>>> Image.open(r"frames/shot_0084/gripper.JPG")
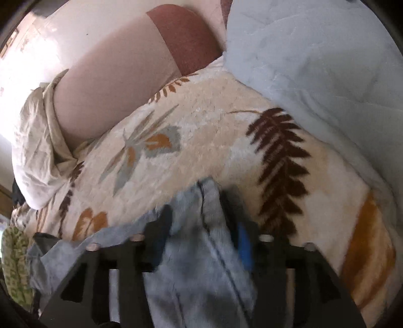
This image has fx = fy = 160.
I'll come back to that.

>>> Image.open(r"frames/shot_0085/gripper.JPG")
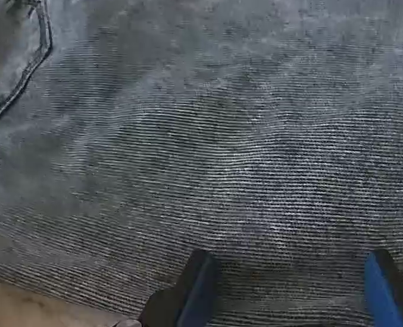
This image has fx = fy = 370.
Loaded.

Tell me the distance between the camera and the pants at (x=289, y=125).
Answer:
12.9 centimeters, roughly.
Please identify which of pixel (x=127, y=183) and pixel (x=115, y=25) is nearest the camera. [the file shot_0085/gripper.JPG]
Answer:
Pixel (x=127, y=183), by the look of it.
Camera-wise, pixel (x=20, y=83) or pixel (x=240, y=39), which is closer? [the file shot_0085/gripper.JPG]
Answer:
Should be pixel (x=240, y=39).
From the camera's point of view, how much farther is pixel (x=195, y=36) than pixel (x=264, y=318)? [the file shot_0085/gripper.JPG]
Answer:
Roughly 4.8 centimeters.
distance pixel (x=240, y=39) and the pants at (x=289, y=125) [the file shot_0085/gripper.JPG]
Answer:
It comes to 4.9 centimeters.
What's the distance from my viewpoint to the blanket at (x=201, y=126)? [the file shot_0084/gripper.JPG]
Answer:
I'd estimate 18.1 centimeters.
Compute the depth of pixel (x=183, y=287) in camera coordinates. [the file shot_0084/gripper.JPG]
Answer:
It's roughly 10.1 centimeters from the lens.
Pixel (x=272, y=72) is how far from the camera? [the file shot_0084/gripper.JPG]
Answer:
14.0 centimeters.
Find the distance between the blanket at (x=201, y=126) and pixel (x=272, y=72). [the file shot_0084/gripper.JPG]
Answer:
Just about 11.0 centimeters.
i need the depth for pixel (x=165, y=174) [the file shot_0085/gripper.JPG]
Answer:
Its depth is about 13.8 centimeters.
